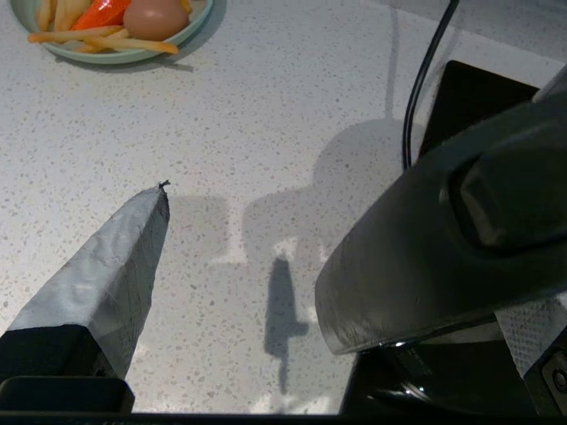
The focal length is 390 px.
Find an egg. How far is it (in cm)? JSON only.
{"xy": [155, 17], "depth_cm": 35.1}
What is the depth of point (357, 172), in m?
0.34
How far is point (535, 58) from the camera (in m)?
0.40
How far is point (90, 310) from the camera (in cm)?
7.8
